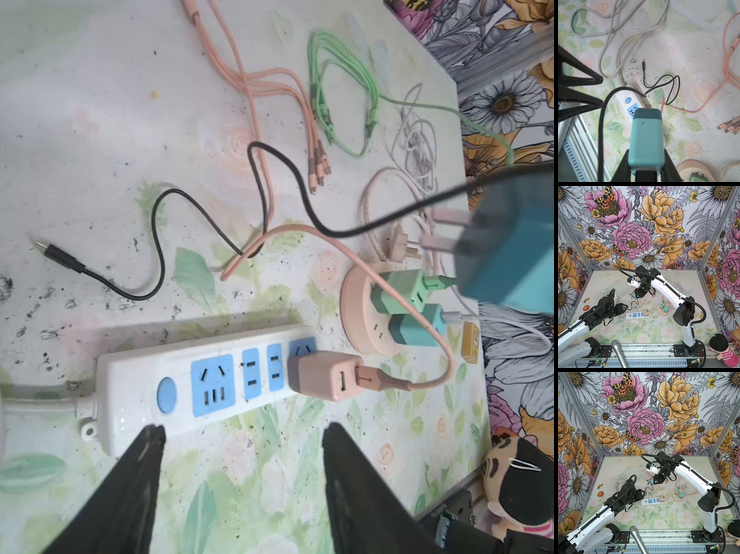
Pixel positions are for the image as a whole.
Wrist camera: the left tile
the white power strip @ (134, 378) left-right relation to gripper = Left
L/R of the pink charger @ (322, 374) w.r.t. gripper = Right
forward gripper travel left to the white power strip @ (134, 378) = 3.0 inches
the pink charger @ (322, 374) camera distance = 8.9 inches
